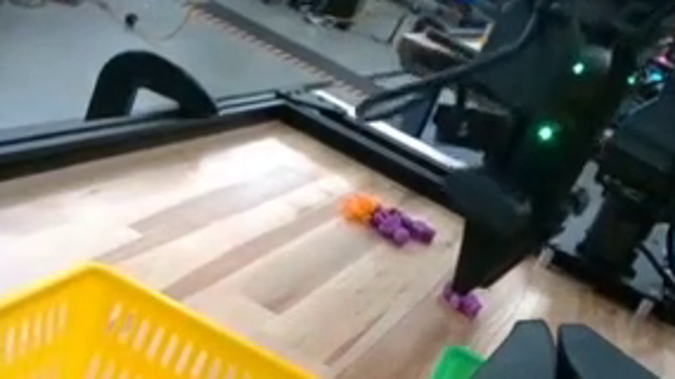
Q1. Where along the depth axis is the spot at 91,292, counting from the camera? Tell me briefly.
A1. 34.7 cm, roughly.

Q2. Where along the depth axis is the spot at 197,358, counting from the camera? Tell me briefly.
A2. 33.9 cm, roughly.

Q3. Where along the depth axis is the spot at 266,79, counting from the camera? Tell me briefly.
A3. 426.2 cm, roughly.

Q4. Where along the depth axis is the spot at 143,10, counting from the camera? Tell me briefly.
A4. 457.5 cm, roughly.

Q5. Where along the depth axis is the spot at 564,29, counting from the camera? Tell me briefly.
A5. 44.8 cm, roughly.

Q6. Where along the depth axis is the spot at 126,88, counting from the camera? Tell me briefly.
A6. 69.5 cm, roughly.

